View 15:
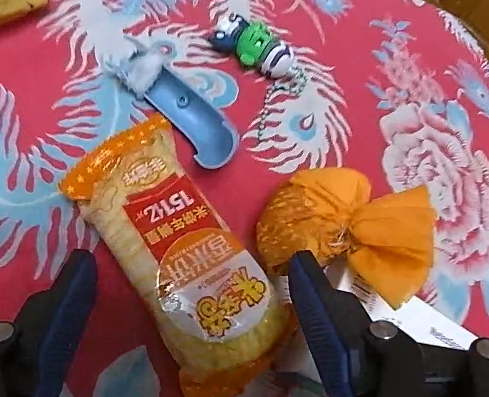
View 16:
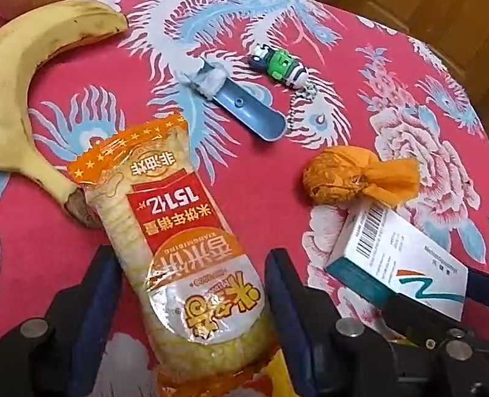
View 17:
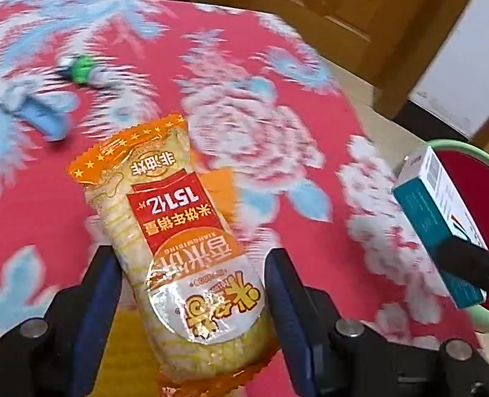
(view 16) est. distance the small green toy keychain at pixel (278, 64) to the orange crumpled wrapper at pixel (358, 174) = 10.3 centimetres.
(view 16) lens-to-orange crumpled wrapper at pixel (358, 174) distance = 20.6 centimetres.
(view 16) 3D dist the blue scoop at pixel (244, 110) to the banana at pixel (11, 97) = 13.4 centimetres.
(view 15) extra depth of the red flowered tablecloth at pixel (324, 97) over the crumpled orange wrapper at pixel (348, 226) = 6.3 centimetres.
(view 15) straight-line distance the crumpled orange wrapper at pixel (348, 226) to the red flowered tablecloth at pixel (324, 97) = 9.0 centimetres.
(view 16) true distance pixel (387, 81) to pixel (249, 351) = 30.6 centimetres.
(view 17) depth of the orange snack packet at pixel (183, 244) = 11.3 centimetres.
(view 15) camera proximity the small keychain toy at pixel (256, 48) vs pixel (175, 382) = Pixel (175, 382).
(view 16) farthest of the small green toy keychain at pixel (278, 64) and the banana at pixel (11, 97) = The small green toy keychain.
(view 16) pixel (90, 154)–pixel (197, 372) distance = 8.3 centimetres.
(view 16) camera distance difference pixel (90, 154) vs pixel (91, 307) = 4.1 centimetres.
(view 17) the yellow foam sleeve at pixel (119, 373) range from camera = 15.1 centimetres.
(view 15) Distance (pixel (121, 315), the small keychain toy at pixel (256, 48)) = 13.8 centimetres.
